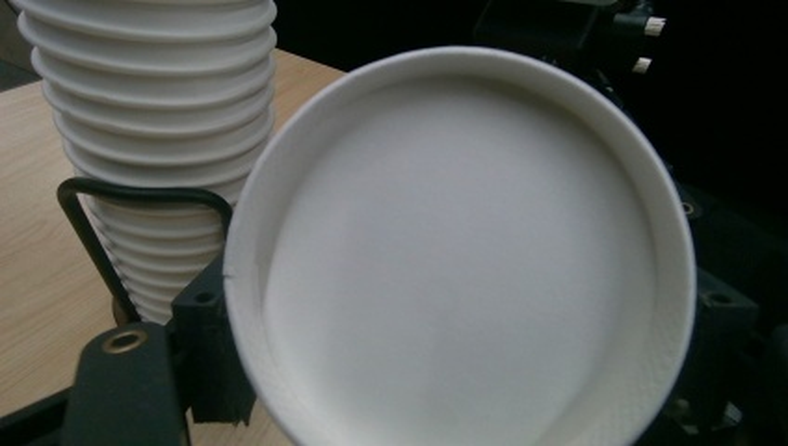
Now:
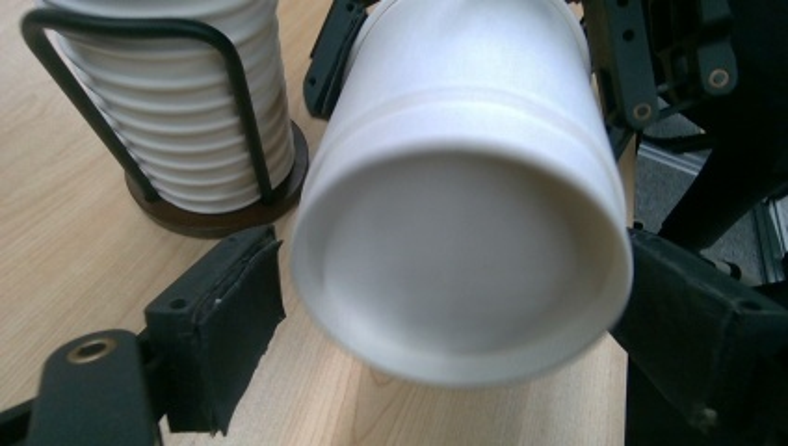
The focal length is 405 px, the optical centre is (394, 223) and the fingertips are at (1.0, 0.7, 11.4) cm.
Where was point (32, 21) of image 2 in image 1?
[69, 187]
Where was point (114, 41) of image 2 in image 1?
[132, 202]
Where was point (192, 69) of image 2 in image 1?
[191, 223]
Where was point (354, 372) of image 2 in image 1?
out of view
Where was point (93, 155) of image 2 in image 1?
[85, 278]
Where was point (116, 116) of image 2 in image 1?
[117, 254]
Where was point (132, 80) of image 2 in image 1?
[138, 229]
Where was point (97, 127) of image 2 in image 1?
[98, 263]
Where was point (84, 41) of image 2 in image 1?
[106, 200]
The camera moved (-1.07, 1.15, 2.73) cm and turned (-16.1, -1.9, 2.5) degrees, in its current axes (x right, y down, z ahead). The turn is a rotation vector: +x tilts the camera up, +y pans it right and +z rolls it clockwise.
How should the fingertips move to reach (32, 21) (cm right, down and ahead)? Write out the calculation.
In image 1: (69, 187)
Lens distortion: small
Corrected for the turn = (69, 187) rotated by (16.1, 1.9, -2.5) degrees = (68, 84)
Parallax in y = 84 - 21 = 63 px
Pixels from centre = 84 - 223 = -139 px
Depth = (focal length * move down - pixels from centre * move ahead) / parallax = (405 * 1.15 - (-139) * 2.73) / 63 = (465.75 - (-379.47)) / 63 = 845.22 / 63 = 13.4 cm
Right of the camera = (x - centre x) * depth / focal length = (32 - 394) * 13.4 / 405 = -12.0 cm
Down from the camera = (y - centre y) * depth / focal length = (21 - 223) * 13.4 / 405 = -6.7 cm
From the fingertips = (right, down, depth) - fingertips = (-12.0, -6.7, 13.4) - (1.0, 0.7, 11.4) = (-13.0, -7.4, 2.0) cm
Would the fingertips close on that exact spot? no
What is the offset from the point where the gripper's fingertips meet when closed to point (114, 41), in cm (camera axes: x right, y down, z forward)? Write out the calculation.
In image 1: (132, 202)
Lens distortion: small
Corrected for the turn = (132, 202) rotated by (16.1, 1.9, -2.5) degrees = (135, 97)
Parallax in y = 97 - 41 = 56 px
Pixels from centre = 97 - 223 = -126 px
Depth = (focal length * move down - pixels from centre * move ahead) / parallax = (405 * 1.15 - (-126) * 2.73) / 56 = (465.75 - (-343.98)) / 56 = 809.73 / 56 = 14.5 cm
Right of the camera: about -10.2 cm
Down from the camera: about -6.6 cm
From the fingertips = (right, down, depth) - fingertips = (-10.2, -6.6, 14.5) - (1.0, 0.7, 11.4) = (-11.2, -7.3, 3.1) cm
Would the fingertips close on that exact spot? no
